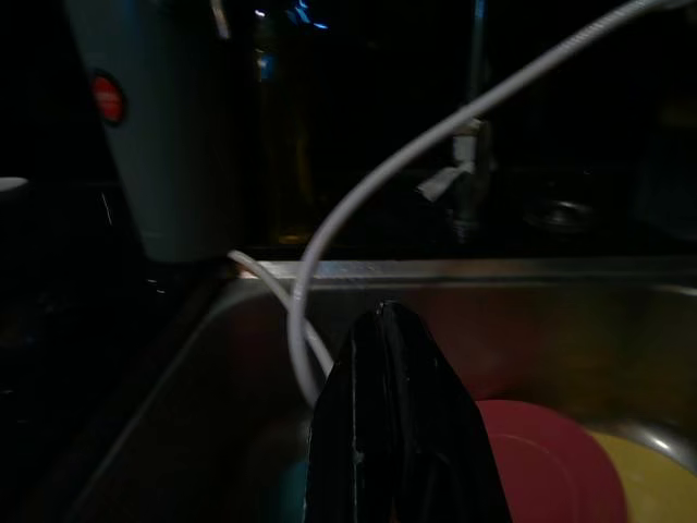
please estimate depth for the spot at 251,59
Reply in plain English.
Measured from the camera, the spot at 251,59 is 41.1 cm away.

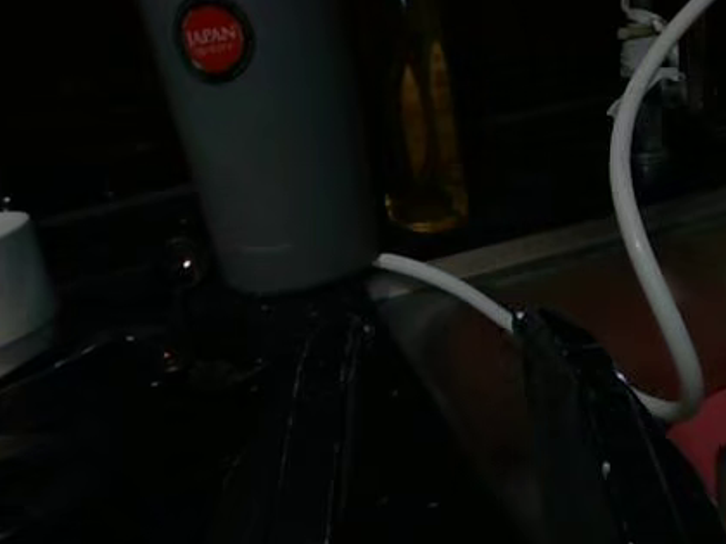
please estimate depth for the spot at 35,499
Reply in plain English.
Measured from the camera, the spot at 35,499 is 29.2 cm away.

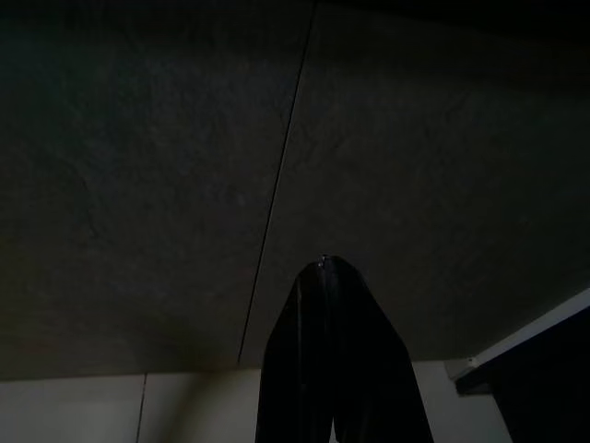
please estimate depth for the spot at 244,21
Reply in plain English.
Measured from the camera, the spot at 244,21 is 22.6 cm away.

